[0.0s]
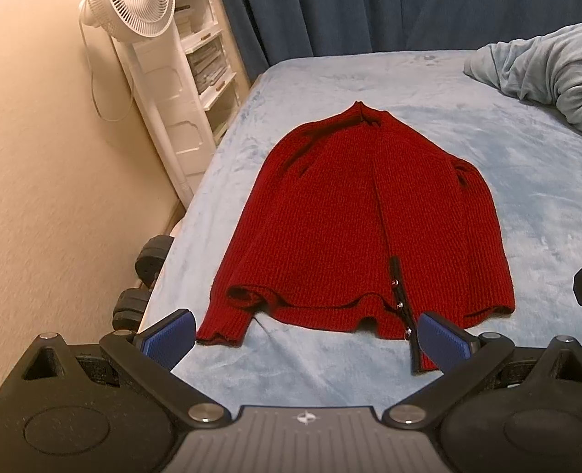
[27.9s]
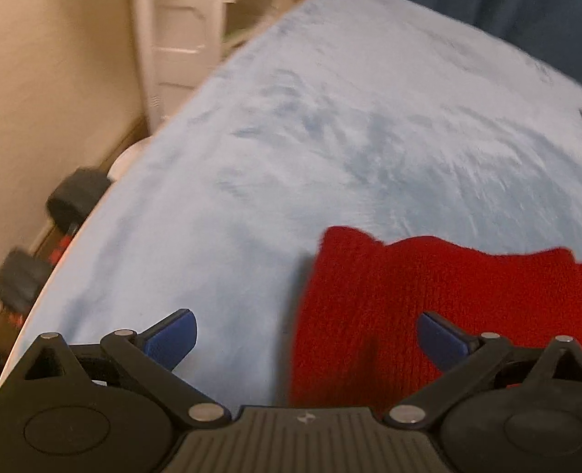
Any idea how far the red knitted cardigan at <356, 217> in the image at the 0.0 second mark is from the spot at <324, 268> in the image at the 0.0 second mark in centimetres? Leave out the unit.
12.0
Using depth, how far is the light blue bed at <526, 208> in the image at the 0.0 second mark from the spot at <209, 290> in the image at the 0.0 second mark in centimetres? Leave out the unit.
57.4
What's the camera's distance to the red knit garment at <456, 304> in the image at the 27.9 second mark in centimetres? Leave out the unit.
21.9
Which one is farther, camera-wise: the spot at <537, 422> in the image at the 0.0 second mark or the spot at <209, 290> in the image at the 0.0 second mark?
spot at <209, 290> in the image at the 0.0 second mark
